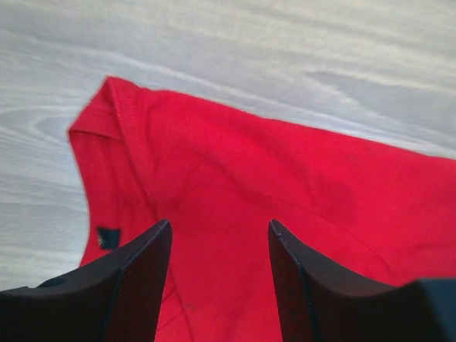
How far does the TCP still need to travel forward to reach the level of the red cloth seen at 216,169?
76 mm
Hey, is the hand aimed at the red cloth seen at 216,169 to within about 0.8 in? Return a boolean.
False
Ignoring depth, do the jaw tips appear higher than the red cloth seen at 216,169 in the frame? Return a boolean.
False
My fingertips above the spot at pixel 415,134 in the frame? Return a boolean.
False
